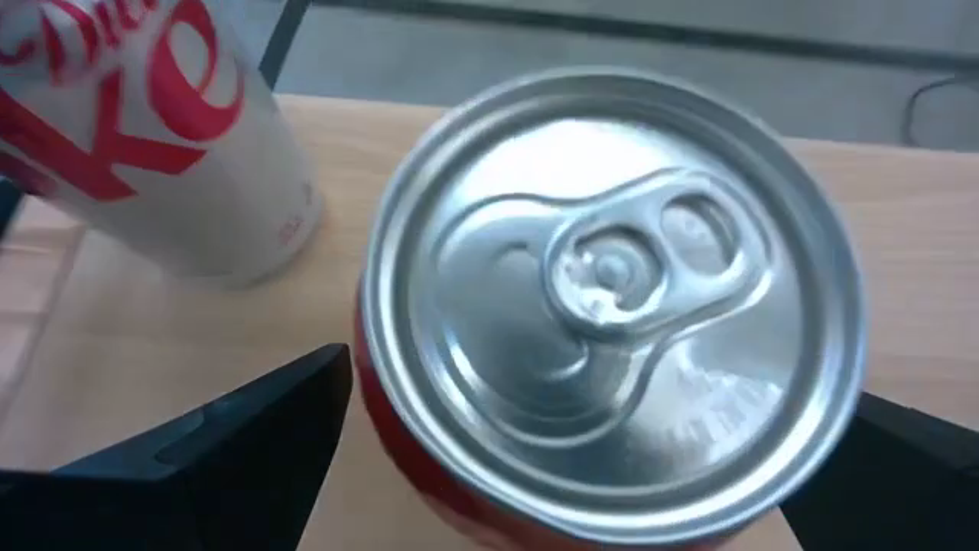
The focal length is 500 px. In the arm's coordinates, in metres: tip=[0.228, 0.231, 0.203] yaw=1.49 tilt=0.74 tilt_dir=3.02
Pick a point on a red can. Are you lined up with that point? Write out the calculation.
Red can: pixel (614, 291)
Spot straight below the gripper: (539, 366)
Error right in the image ≈ 0.005 m
Error up in the image ≈ 0.000 m
Image right, in the arm's axes = (cos(yaw), sin(yaw)) = (cos(1.49), sin(1.49)) = (0.081, 0.997)
Image up, in the arm's axes = (-sin(yaw), cos(yaw)) = (-0.997, 0.081)
Move = error right · image right + error up · image up = 0.005 · (0.081, 0.997) + 0.000 · (-0.997, 0.081) = (0.000, 0.005) m
New position = tip + move = (0.228, 0.231) + (0.000, 0.005) = (0.228, 0.236) m
Distance to move = √(0.000² + 0.005²) = 0.005 m
Lined up (within 0.02 m)? 0.005 < 0.02, so yes
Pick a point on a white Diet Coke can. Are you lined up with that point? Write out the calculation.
White Diet Coke can: pixel (138, 138)
Spot straight below the gripper: (539, 366)
Error right in the image ≈ -0.086 m
Error up in the image ≈ 0.043 m
Image right, in the arm's axes = (cos(yaw), sin(yaw)) = (cos(1.49), sin(1.49)) = (0.081, 0.997)
Image up, in the arm's axes = (-sin(yaw), cos(yaw)) = (-0.997, 0.081)
Move = error right · image right + error up · image up = -0.086 · (0.081, 0.997) + 0.043 · (-0.997, 0.081) = (-0.050, -0.082) m
New position = tip + move = (0.228, 0.231) + (-0.050, -0.082) = (0.178, 0.149) m
Distance to move = √((-0.050)² + (-0.082)²) = 0.096 m
Lined up (within 0.02 m)? 0.096 ≥ 0.02, so no
